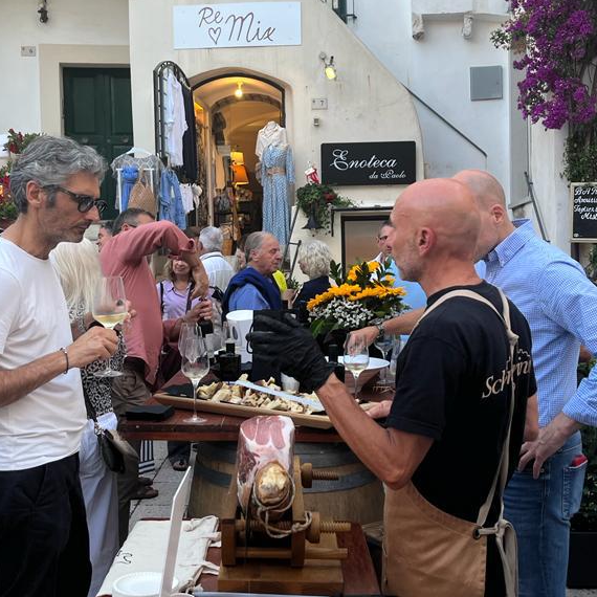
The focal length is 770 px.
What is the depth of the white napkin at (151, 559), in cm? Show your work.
Edges: (101, 593), (217, 520)
Real size ≈ 37.5 cm
Apparent size = √((217 - 101)² + (593 - 520)²) = 137 px
Distance = focal length × real size / apparent size = 770 × 37.5 / 137 = 210.8 cm
